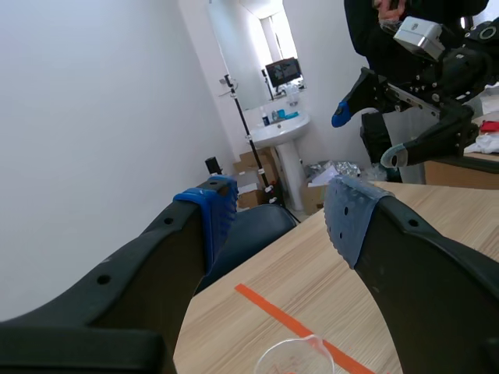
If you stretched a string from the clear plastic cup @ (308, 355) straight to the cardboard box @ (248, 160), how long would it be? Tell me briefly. Roughly 247.4 cm.
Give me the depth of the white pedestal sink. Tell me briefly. About 229.1 cm.
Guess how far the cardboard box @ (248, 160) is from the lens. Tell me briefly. It's about 279.3 cm away.
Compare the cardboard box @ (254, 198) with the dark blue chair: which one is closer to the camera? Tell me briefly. Closer: the dark blue chair
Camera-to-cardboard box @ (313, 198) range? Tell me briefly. Approximately 256.5 cm.
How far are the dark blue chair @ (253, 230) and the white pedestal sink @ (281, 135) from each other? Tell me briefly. Estimated: 156.7 cm.
